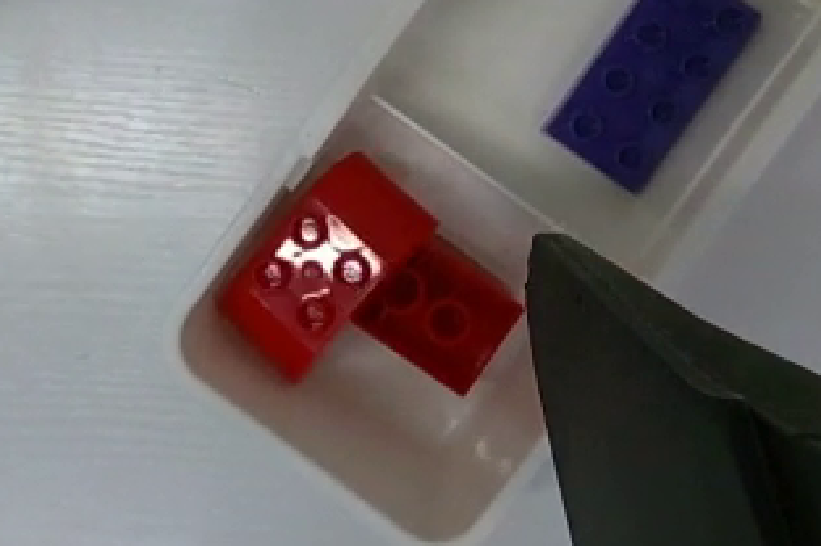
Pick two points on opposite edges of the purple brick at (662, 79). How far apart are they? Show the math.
True span ≈ 3.1 cm
Edge pixels: (609, 42), (699, 106)
Span in the image = √((699 − 609)² + (106 − 42)²) = 110 px
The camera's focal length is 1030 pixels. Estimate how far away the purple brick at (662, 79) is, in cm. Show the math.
Distance from the camera = focal length × true span / span in the image = 1030 × 3.1 / 110 = 29.0 cm
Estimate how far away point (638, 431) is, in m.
0.100
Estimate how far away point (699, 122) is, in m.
0.299
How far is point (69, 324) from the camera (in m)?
0.328
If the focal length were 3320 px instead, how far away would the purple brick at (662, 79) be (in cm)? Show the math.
Distance from the camera = focal length × true span / span in the image = 3320 × 3.1 / 110 = 93.6 cm
